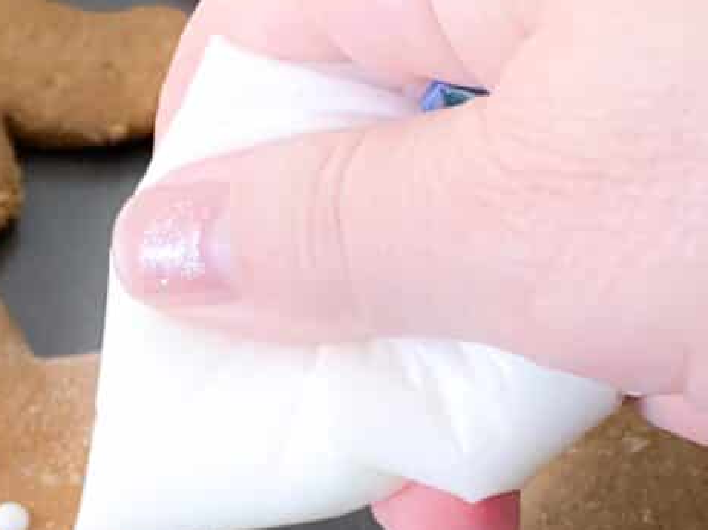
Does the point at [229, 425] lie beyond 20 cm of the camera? yes
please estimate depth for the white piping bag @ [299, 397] 36.7 cm
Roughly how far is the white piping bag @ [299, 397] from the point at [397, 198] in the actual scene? 3.7 cm
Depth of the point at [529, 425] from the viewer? 35.9 cm
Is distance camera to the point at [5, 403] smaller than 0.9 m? yes
